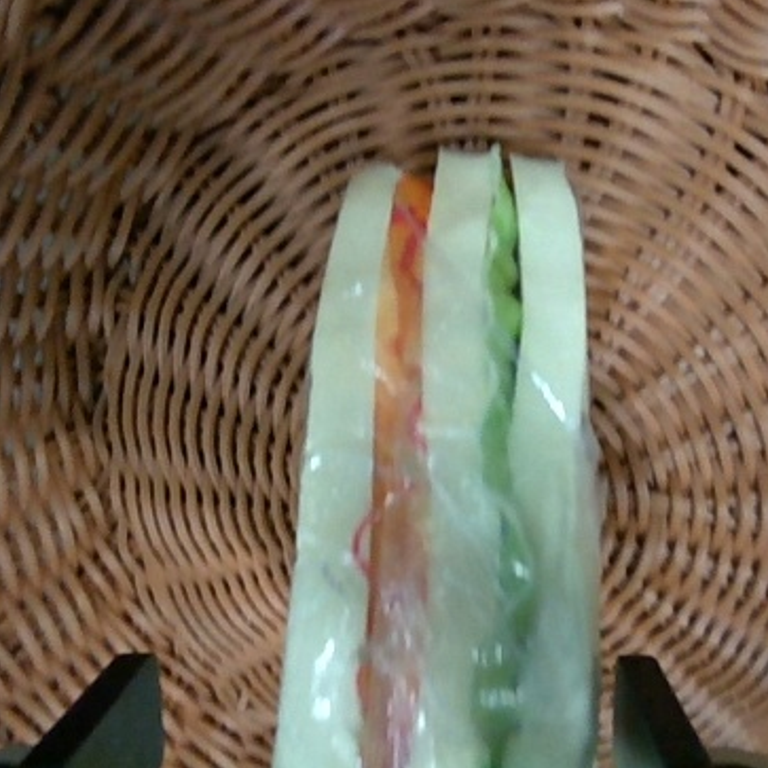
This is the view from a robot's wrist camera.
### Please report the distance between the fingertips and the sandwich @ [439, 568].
About 1.8 inches.

